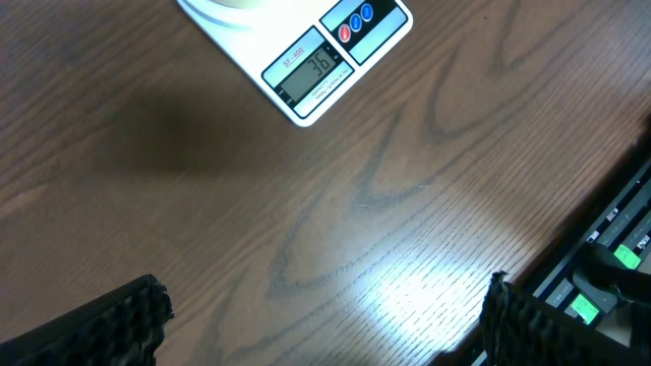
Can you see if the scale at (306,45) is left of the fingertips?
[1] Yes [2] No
1
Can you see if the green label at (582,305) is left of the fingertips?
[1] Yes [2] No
2
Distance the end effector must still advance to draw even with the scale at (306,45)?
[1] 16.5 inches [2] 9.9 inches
2
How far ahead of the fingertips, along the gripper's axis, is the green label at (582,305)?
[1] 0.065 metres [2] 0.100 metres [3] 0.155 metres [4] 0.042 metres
3
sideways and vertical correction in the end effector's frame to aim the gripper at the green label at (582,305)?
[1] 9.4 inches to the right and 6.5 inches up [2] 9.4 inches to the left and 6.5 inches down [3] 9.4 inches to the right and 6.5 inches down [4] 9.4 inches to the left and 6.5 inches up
3
